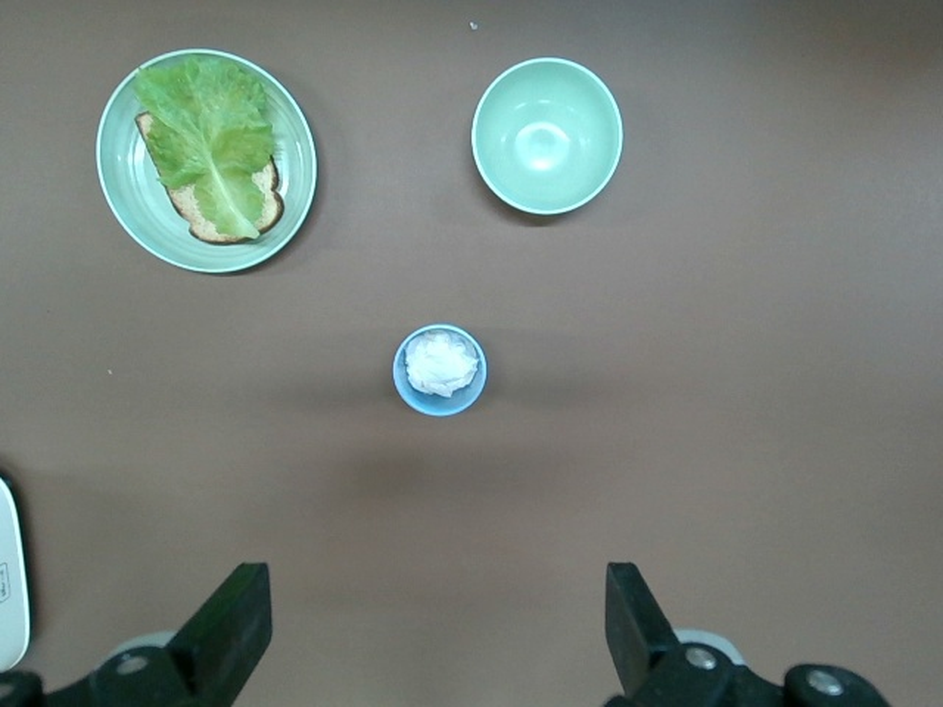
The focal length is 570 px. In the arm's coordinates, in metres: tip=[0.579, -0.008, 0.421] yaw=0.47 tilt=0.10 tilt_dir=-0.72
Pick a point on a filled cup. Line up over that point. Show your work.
Filled cup: at (439, 367)
Spot straight below the gripper: (450, 357)
Offset right in the picture ≈ -0.010 m
Offset up in the picture ≈ -0.009 m
Picture right, in the arm's axes = (cos(yaw), sin(yaw)) = (cos(0.47), sin(0.47)) = (0.892, 0.453)
Picture up, in the arm's axes = (-sin(yaw), cos(yaw)) = (-0.453, 0.892)
Move = offset right × picture right + offset up × picture up = -0.010 × (0.892, 0.453) + (-0.009) × (-0.453, 0.892) = (-0.005, -0.013) m
Target = tip + move = (0.579, -0.008) + (-0.005, -0.013) = (0.574, -0.021) m
Length of the move = √((-0.005)² + (-0.013)²) = 0.014 m
Lined up before moving (within 0.02 m)? 0.014 < 0.02, so yes
